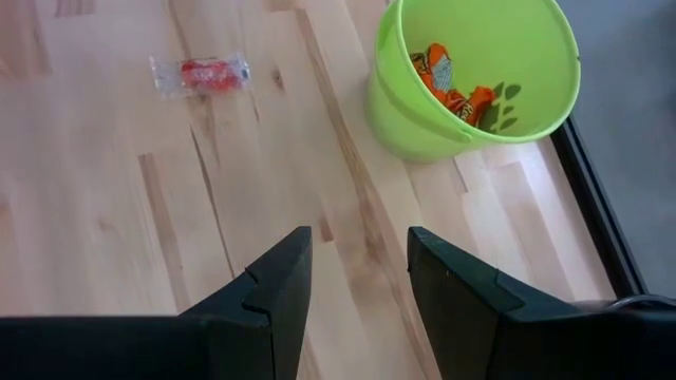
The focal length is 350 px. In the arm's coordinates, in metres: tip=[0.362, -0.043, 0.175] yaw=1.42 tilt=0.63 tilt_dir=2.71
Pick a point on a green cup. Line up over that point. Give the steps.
Green cup: pixel (508, 40)
Where the gripper would land: (305, 264)
Error right in the image ~ 0.162 m
Error up in the image ~ 0.185 m
Image right, in the arm's axes = (cos(yaw), sin(yaw)) = (cos(1.42), sin(1.42)) = (0.150, 0.989)
Image up, in the arm's axes = (-sin(yaw), cos(yaw)) = (-0.989, 0.150)
Move = error right * image right + error up * image up = 0.162 * (0.150, 0.989) + 0.185 * (-0.989, 0.150) = (-0.159, 0.188) m
Goal = tip + move = (0.362, -0.043) + (-0.159, 0.188) = (0.203, 0.145) m
Length of the move = sqrt((-0.159)**2 + 0.188**2) = 0.246 m
Lined up before the move (within 0.02 m)? 0.246 >= 0.02, so no
